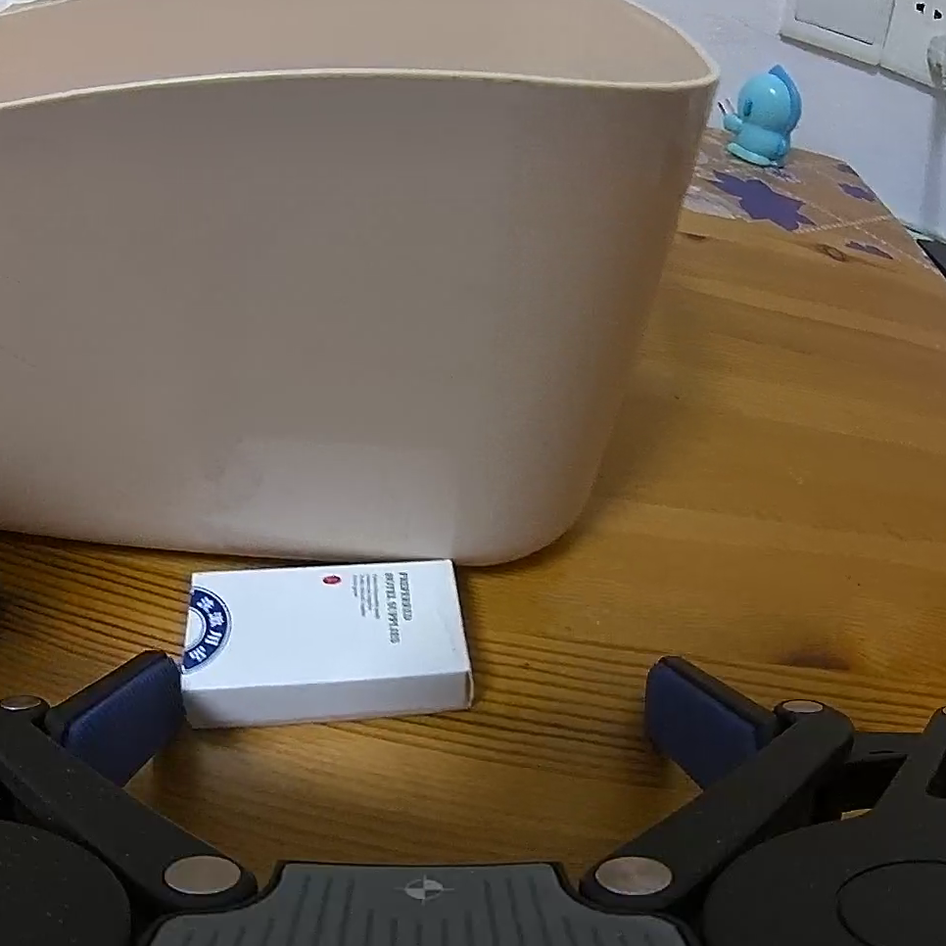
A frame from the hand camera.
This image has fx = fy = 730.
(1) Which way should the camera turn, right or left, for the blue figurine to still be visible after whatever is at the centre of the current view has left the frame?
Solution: Right.
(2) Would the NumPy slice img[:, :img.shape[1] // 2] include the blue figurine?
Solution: No.
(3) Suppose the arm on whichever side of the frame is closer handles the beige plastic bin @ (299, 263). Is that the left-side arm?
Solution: Yes.
